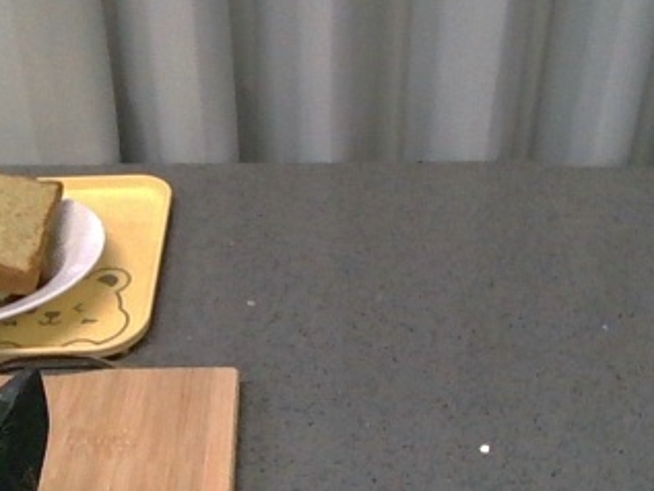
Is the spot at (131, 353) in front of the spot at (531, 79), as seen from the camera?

Yes

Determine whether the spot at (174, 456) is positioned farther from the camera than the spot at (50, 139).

No

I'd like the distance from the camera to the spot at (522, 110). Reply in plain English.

About 77.1 centimeters from the camera.

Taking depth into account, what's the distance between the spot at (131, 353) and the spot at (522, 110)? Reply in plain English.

Estimated: 43.8 centimeters.

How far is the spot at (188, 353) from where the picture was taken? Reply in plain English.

53.4 centimeters or so.

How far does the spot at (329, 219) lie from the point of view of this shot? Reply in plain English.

It's about 68.2 centimeters away.

